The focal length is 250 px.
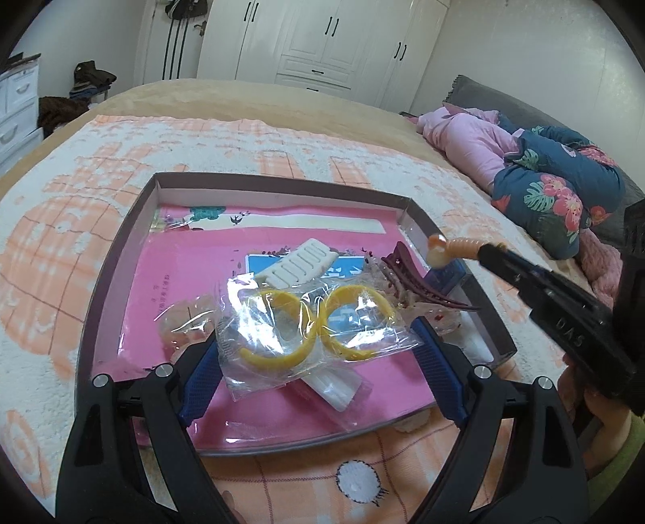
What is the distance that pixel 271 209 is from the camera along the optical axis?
25.5 centimetres

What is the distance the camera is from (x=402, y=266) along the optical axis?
0.22 m

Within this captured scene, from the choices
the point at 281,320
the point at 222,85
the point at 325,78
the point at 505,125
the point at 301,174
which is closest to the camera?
the point at 281,320

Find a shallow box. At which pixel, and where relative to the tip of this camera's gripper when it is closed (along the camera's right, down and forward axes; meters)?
(125, 228), offset (-0.148, -0.056, 0.013)

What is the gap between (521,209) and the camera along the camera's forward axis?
1.744 feet

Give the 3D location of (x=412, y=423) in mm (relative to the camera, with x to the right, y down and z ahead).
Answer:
(62, 115, 136)

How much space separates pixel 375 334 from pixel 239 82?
150.4 centimetres

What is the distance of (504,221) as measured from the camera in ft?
1.63

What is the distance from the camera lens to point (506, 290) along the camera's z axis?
0.28m

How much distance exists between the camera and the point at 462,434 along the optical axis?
4.5cm

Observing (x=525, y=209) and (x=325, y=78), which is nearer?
(x=525, y=209)

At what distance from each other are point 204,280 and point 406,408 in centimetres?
17.4

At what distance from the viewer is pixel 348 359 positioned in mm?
95

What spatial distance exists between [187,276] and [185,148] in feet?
0.86

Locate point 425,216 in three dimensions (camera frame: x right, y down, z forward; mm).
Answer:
(127, -50, 287)

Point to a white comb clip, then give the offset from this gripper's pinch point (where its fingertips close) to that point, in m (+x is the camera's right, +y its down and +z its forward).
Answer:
(298,264), offset (-0.015, -0.030, 0.030)

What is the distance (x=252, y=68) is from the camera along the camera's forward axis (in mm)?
1846

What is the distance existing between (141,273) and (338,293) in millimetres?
156

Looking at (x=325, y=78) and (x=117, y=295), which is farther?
(x=325, y=78)
